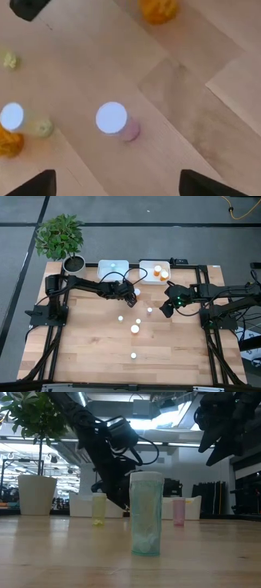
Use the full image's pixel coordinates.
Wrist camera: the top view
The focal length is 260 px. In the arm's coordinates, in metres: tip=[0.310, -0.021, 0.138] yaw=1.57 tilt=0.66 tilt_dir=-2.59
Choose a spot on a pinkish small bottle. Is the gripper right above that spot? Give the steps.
Pinkish small bottle: pixel (116, 122)
Spot straight below the gripper: (166, 184)
Offset right in the picture ≈ -0.028 m
Offset up in the picture ≈ 0.047 m
Picture right, in the arm's axes = (cos(yaw), sin(yaw)) = (cos(1.57), sin(1.57)) = (0.001, 1.000)
Picture up, in the arm's axes = (-sin(yaw), cos(yaw)) = (-1.000, 0.001)
Move = offset right · picture right + offset up · picture up = -0.028 · (0.001, 1.000) + 0.047 · (-1.000, 0.001) = (-0.047, -0.028) m
New position = tip + move = (0.310, -0.021) + (-0.047, -0.028) = (0.263, -0.049) m
Distance to move = √((-0.047)² + (-0.028)²) = 0.055 m
Lined up (within 0.02 m)? 0.055 ≥ 0.02, so no
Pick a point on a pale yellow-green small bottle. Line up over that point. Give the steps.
Pale yellow-green small bottle: pixel (21, 120)
Spot straight below the gripper: (166, 184)
Offset right in the picture ≈ -0.117 m
Offset up in the picture ≈ 0.056 m
Picture right, in the arm's axes = (cos(yaw), sin(yaw)) = (cos(1.57), sin(1.57)) = (0.001, 1.000)
Picture up, in the arm's axes = (-sin(yaw), cos(yaw)) = (-1.000, 0.001)
Move = offset right · picture right + offset up · picture up = -0.117 · (0.001, 1.000) + 0.056 · (-1.000, 0.001) = (-0.056, -0.117) m
New position = tip + move = (0.310, -0.021) + (-0.056, -0.117) = (0.254, -0.138) m
Distance to move = √((-0.056)² + (-0.117)²) = 0.130 m
Lined up before the move (within 0.02 m)? 0.130 ≥ 0.02, so no
